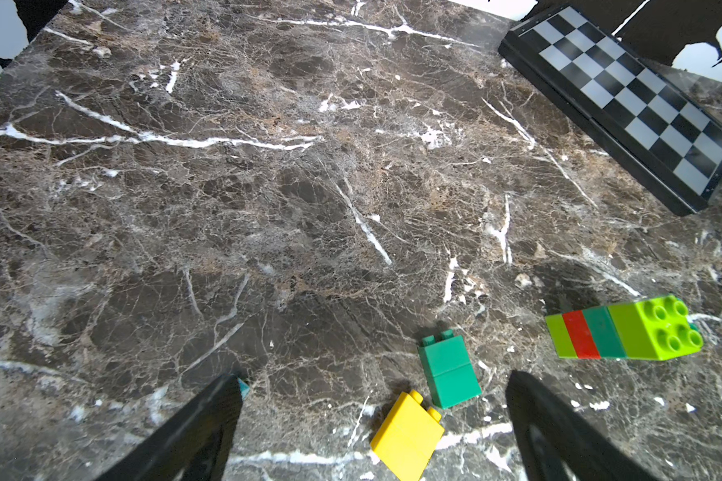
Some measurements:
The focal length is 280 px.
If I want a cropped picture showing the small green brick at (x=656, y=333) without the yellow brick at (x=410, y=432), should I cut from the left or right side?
left
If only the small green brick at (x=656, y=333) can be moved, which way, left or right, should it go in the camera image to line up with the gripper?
left
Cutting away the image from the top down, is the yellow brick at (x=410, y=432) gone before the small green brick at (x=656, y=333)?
no
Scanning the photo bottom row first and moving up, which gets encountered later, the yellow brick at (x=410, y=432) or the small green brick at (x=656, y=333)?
the small green brick
